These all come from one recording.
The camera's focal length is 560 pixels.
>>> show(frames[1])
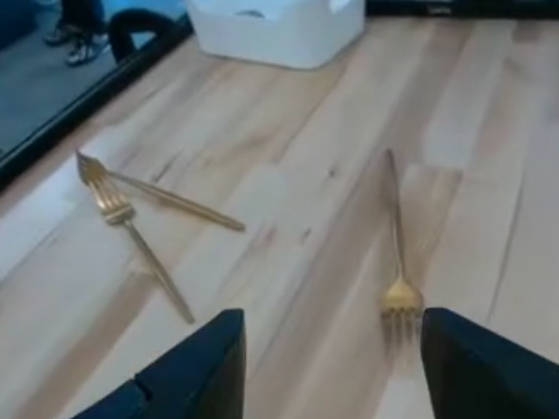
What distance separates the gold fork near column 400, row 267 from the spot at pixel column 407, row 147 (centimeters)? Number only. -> 14.7
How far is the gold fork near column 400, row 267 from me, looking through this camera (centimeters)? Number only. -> 37.4
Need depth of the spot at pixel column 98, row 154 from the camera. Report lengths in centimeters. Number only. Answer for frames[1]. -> 55.8
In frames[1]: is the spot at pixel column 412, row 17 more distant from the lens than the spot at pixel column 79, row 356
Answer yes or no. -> yes
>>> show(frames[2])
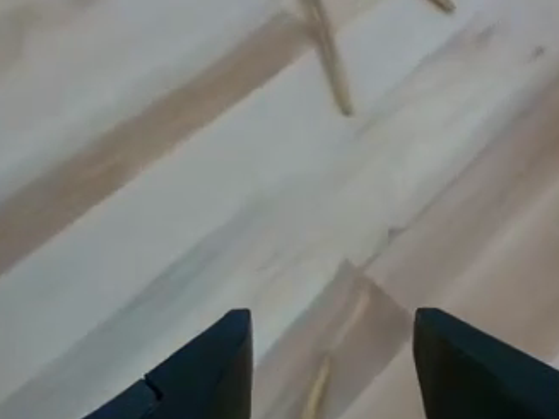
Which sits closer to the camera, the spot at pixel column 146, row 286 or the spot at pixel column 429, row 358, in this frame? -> spot at pixel column 429, row 358
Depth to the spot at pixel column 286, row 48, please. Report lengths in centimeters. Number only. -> 28.8
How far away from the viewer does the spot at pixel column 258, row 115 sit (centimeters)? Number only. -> 26.6
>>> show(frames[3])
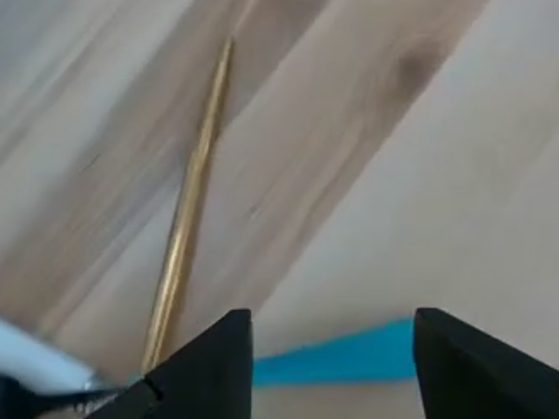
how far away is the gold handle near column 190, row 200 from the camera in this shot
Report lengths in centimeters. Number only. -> 17.7
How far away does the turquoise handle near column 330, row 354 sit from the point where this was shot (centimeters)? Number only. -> 16.4
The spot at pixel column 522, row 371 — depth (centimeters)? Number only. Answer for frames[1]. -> 7.6
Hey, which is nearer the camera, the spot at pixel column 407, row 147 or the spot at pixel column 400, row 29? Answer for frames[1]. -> spot at pixel column 407, row 147
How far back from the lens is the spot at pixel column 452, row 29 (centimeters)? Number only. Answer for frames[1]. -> 65.2
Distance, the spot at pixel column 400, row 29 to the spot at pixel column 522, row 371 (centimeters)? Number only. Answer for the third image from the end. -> 65.2
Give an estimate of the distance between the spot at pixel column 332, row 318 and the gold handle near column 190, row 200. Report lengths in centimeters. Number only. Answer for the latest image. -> 5.8
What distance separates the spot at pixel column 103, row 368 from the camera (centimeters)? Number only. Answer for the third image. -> 16.5
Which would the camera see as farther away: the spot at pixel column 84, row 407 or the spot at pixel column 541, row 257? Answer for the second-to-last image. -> spot at pixel column 541, row 257
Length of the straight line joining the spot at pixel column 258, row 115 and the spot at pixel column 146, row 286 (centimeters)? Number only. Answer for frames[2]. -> 9.8
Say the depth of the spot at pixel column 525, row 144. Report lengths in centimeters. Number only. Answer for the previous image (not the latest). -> 25.9
